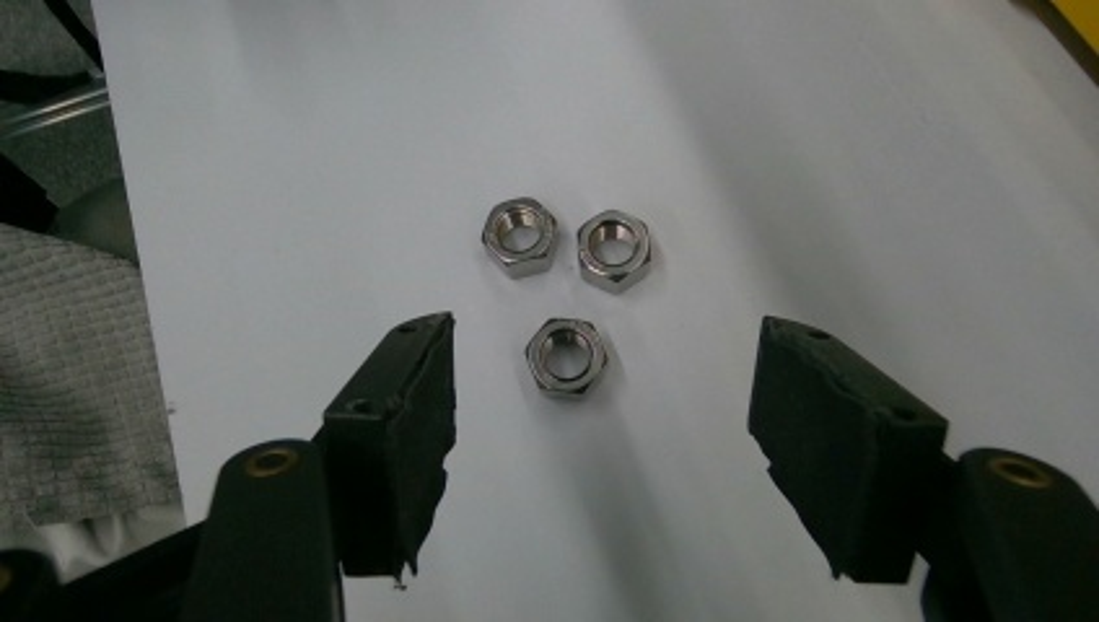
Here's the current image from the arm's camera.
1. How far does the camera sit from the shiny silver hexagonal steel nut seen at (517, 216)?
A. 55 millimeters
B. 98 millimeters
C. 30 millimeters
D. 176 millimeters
D. 176 millimeters
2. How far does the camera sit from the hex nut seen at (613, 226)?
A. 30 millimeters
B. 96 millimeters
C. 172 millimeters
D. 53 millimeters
C. 172 millimeters
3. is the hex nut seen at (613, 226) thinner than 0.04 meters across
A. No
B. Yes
B. Yes
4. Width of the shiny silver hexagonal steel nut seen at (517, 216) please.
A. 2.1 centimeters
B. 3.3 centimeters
A. 2.1 centimeters
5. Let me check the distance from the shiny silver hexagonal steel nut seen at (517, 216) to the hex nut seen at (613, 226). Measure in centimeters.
3.0 centimeters
